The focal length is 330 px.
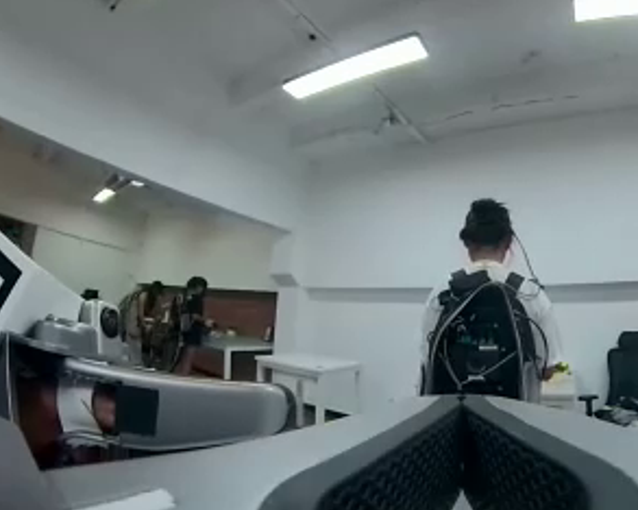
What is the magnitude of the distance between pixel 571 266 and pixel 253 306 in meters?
4.03

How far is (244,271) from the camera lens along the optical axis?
5.00 meters

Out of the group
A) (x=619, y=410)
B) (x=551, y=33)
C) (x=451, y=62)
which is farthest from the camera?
(x=451, y=62)

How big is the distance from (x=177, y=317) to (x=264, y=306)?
3.611ft

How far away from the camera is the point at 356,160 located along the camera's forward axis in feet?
12.95

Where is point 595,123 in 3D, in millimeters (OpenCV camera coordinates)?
(2377, -1217, 2078)

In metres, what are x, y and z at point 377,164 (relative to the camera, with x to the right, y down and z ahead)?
(0.632, -1.039, 3.710)

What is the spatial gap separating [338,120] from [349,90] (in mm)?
501

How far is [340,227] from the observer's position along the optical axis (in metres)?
3.90

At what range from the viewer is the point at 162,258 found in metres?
7.16

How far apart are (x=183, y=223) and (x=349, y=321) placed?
14.447ft

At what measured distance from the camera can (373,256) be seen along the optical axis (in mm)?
3526

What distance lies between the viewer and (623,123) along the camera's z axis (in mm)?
1887

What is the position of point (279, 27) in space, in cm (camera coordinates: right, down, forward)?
(-47.3, -191.6, 263.3)

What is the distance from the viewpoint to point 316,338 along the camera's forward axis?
3999 millimetres

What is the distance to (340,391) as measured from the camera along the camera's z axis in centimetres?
358.0

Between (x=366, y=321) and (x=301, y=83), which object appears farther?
(x=366, y=321)

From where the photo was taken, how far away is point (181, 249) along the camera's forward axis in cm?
656.7

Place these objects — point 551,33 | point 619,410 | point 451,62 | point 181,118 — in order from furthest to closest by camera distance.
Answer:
1. point 181,118
2. point 451,62
3. point 551,33
4. point 619,410

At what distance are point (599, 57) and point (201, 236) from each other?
6.22 m

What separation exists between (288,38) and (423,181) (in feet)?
6.23

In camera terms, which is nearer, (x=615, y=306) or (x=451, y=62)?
(x=615, y=306)

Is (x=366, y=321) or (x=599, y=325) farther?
(x=366, y=321)
